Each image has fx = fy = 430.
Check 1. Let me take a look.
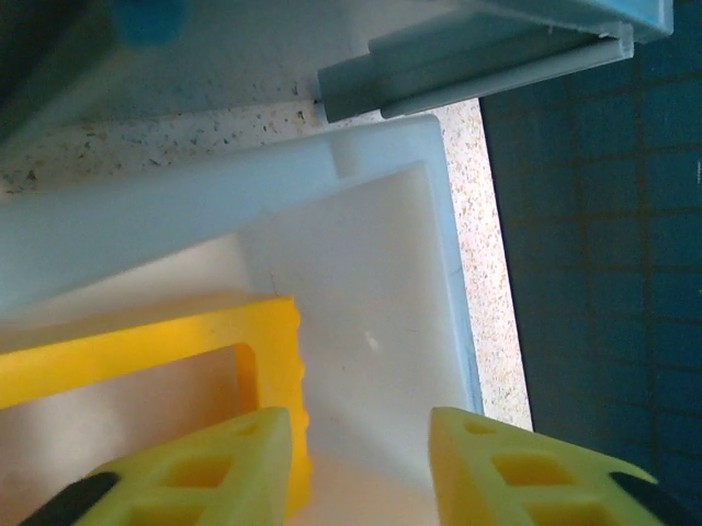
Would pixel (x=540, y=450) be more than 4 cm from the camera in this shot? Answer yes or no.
Yes.
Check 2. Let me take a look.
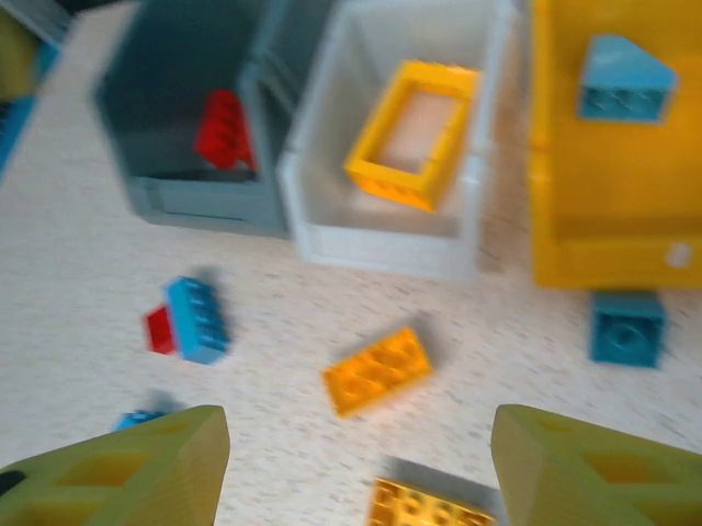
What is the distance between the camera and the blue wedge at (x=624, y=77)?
In camera coordinates, the blue wedge at (x=624, y=77) has a depth of 24.8 cm.
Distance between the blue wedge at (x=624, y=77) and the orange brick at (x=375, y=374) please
The vector from the blue wedge at (x=624, y=77) to the orange brick at (x=375, y=374) has a length of 22.7 cm.
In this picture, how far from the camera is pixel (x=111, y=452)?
The distance from the camera to pixel (x=111, y=452) is 7.0 cm.
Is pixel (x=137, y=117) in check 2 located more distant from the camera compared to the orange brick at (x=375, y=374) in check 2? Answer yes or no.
Yes.
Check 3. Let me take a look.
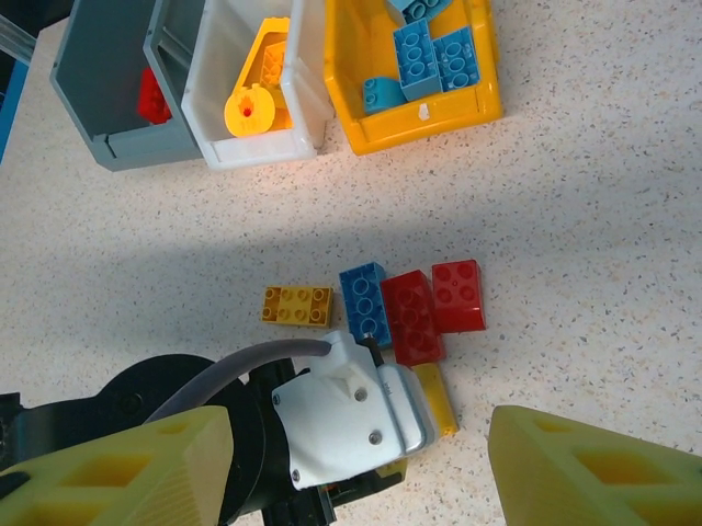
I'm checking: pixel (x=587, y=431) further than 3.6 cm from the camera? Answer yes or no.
Yes.
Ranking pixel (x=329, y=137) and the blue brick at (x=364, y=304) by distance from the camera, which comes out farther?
Measured from the camera, the farther of pixel (x=329, y=137) and the blue brick at (x=364, y=304) is pixel (x=329, y=137).
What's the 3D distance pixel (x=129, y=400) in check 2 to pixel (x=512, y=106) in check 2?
Going straight from pixel (x=129, y=400) in check 2 to pixel (x=512, y=106) in check 2 covers 37.2 cm.
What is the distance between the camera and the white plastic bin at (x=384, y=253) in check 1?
Along the camera's viewing axis, the white plastic bin at (x=384, y=253) in check 1 is 10.7 cm out.
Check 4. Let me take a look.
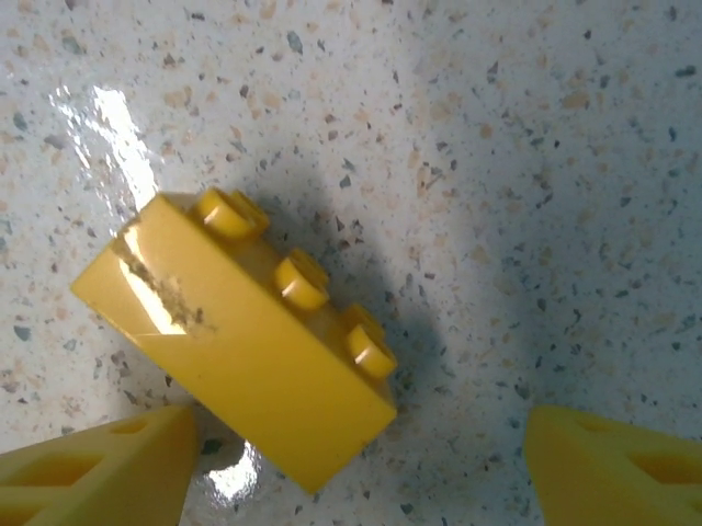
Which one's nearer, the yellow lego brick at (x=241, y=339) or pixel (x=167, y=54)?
Depth-wise, of the yellow lego brick at (x=241, y=339) and pixel (x=167, y=54), the nearer is the yellow lego brick at (x=241, y=339).
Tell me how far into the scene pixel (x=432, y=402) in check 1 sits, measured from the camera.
The camera sees pixel (x=432, y=402) in check 1 at a depth of 11.5 cm.
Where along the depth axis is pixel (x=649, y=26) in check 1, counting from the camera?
The z-distance from the camera to pixel (x=649, y=26) in check 1 is 9.9 cm.
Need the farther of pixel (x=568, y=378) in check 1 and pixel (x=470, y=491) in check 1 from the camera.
Of pixel (x=568, y=378) in check 1 and pixel (x=470, y=491) in check 1, the more distant from the viewpoint is pixel (x=568, y=378) in check 1.
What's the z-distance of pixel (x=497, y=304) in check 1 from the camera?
The picture puts pixel (x=497, y=304) in check 1 at a depth of 31.9 cm.
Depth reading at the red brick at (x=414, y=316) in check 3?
The distance between the lens and the red brick at (x=414, y=316) in check 3 is 30.9 cm.
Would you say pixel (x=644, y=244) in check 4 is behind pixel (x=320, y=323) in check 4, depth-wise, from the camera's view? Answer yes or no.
Yes.
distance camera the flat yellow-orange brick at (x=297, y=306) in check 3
From where the picture was taken, the flat yellow-orange brick at (x=297, y=306) in check 3 is about 35.3 cm away.
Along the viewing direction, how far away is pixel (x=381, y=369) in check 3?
The distance between the lens and pixel (x=381, y=369) in check 3 is 19.7 cm.
